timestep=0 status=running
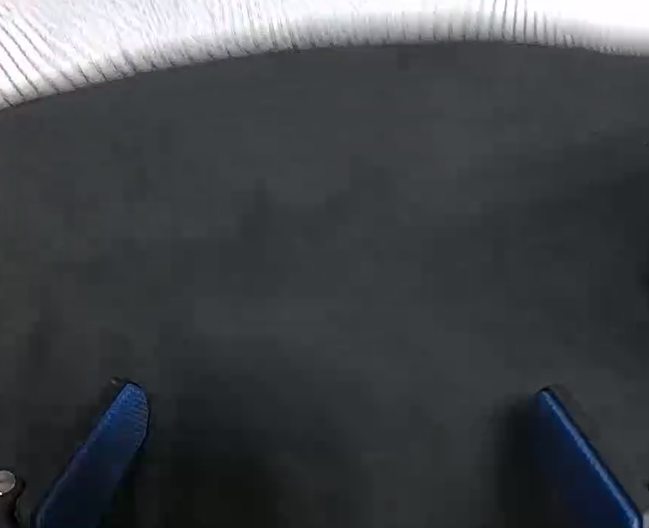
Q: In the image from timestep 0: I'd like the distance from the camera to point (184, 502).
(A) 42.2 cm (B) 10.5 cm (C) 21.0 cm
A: B
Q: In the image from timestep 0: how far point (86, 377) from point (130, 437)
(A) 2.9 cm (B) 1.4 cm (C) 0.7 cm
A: A
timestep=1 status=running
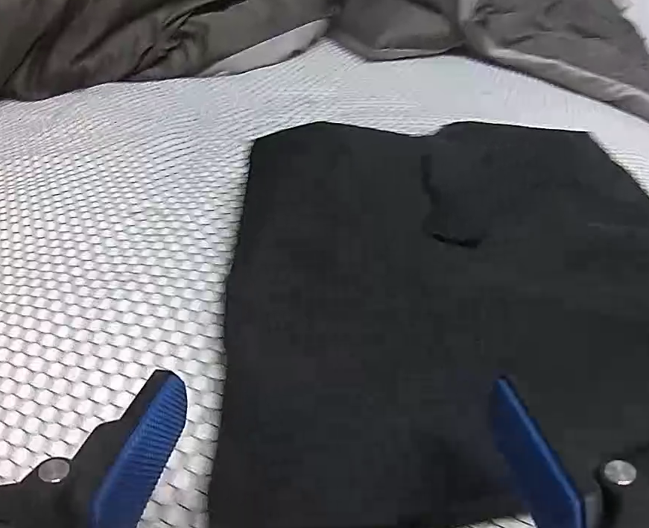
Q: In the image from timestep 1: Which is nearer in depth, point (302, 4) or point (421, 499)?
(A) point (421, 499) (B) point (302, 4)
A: A
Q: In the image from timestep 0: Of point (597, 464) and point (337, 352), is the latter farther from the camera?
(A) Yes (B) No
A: A
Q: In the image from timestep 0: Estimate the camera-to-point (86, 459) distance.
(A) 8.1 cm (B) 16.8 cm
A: A
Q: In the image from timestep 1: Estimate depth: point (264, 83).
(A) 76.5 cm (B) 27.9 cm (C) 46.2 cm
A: C
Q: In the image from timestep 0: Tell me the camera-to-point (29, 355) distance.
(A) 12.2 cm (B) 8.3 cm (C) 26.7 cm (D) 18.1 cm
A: A
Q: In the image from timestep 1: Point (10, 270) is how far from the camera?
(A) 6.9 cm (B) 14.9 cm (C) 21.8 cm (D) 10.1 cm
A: C
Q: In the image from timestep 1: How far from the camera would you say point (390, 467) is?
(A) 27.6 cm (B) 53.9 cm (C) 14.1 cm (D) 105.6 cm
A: C
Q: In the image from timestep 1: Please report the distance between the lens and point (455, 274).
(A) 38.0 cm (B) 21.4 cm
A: B
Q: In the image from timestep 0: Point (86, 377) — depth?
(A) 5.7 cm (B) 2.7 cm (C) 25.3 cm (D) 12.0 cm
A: D
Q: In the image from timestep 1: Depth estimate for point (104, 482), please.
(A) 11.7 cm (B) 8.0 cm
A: B
